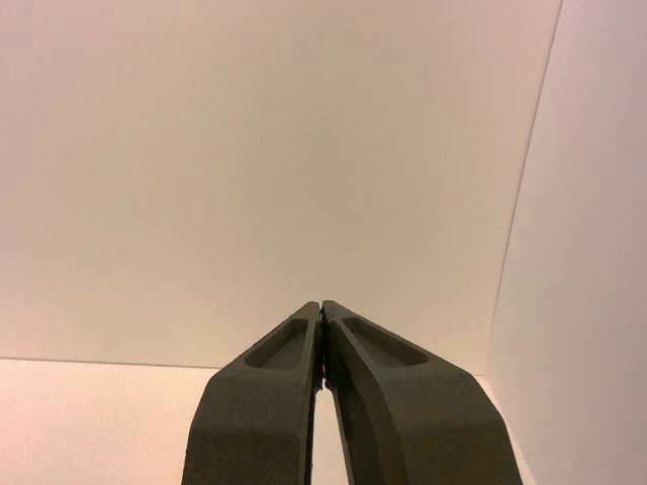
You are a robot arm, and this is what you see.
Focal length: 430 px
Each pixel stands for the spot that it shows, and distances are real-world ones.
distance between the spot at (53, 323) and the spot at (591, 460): 65 cm.
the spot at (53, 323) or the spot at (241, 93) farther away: The spot at (53, 323).
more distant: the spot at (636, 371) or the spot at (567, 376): The spot at (567, 376).
